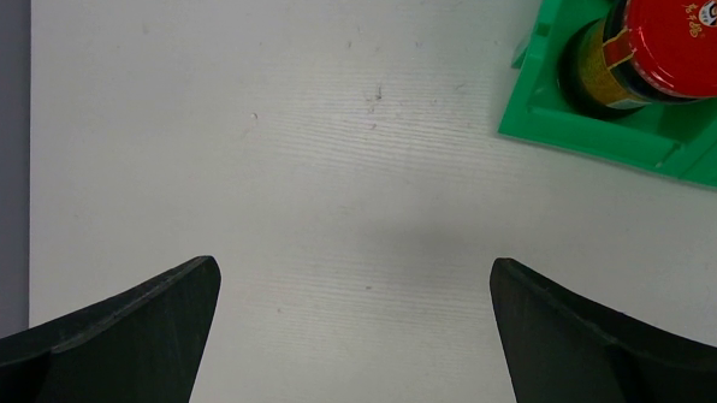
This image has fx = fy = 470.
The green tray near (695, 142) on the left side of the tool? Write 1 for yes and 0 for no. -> 0
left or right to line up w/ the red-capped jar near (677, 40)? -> Right
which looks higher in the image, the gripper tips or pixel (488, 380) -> The gripper tips
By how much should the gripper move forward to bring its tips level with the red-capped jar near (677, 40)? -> 3.9in
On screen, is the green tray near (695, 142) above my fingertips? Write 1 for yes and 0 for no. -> 1
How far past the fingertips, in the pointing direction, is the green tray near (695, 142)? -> 4.9in
